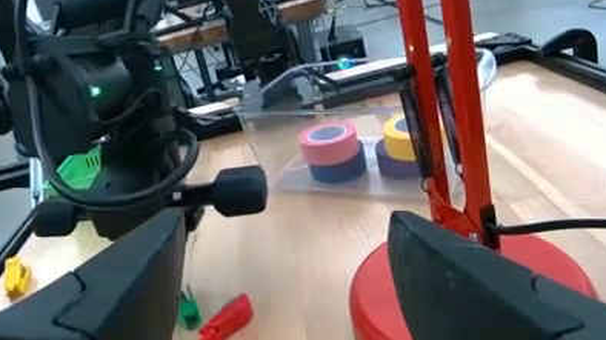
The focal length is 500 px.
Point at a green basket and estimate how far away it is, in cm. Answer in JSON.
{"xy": [80, 166], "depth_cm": 35.7}
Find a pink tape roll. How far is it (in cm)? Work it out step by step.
Position in the image: (329, 140)
Edge pixels: (300, 148), (358, 139)
Apparent size = √((358 − 300)² + (148 − 139)²) = 59 px
True size ≈ 5.7 cm
Distance = focal length × true size ÷ apparent size = 500 × 5.7 ÷ 59 = 48.3 cm
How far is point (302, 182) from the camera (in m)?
0.533
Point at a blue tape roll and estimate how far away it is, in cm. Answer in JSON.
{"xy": [346, 171], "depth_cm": 49.4}
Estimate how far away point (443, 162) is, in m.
0.295
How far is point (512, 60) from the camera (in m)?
0.722
